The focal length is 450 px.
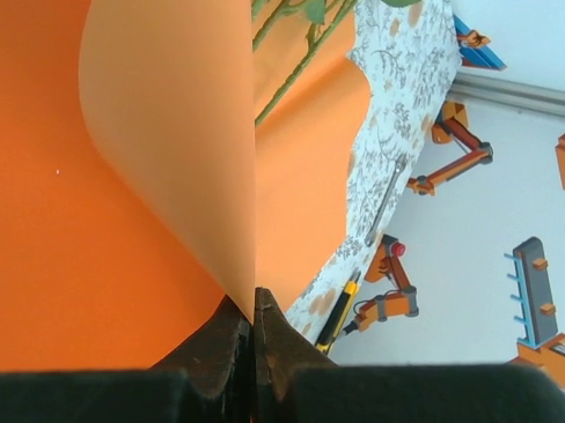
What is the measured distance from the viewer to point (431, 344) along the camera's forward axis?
0.778 m

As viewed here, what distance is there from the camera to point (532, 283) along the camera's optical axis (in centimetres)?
74.1

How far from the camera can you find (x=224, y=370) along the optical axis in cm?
7.6

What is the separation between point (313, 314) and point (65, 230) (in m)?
0.455

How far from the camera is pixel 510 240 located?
769mm

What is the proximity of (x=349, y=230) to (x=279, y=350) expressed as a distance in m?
0.560

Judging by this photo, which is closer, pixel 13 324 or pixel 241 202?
pixel 241 202

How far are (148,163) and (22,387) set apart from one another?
0.121 m

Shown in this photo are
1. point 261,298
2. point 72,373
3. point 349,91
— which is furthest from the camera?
point 349,91

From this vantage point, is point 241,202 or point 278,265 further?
point 278,265

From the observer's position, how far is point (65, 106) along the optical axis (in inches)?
9.04

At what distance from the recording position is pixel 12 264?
230mm

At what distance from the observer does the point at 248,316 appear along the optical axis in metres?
0.110

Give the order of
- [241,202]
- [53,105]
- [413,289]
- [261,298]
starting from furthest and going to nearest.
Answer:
[413,289] > [53,105] > [241,202] > [261,298]

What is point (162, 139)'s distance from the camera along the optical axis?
0.143 metres

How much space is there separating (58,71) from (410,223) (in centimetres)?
71.5

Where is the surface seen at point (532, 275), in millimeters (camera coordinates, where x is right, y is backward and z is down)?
(396, -744, 103)

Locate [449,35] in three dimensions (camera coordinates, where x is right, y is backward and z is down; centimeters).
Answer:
(24.4, -69.6, -25.8)

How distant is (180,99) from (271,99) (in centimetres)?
22.9

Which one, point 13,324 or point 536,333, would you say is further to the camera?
point 536,333

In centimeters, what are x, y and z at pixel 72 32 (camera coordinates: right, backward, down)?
(-10.4, -22.0, -8.8)

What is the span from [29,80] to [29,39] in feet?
0.061

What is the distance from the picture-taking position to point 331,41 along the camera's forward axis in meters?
0.414
